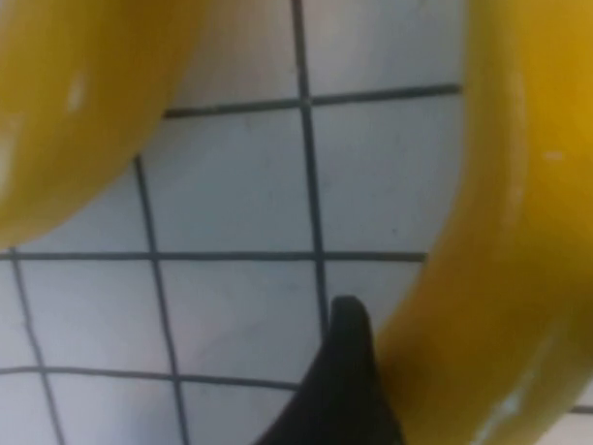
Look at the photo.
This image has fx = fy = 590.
| camera depth of the spot at pixel x=300, y=330 | 0.170 m. |
| the spot at pixel x=200, y=266 depth from viewpoint | 0.176 m. |
| 3D distance between the spot at pixel x=428, y=166 and the spot at pixel x=443, y=159 | 0.004 m. |
| distance camera to the spot at pixel x=137, y=257 | 0.184 m. |
| the spot at pixel x=443, y=159 or the spot at pixel x=24, y=317 farther away | The spot at pixel x=24, y=317. |
| depth at the spot at pixel x=428, y=166 | 0.144 m. |
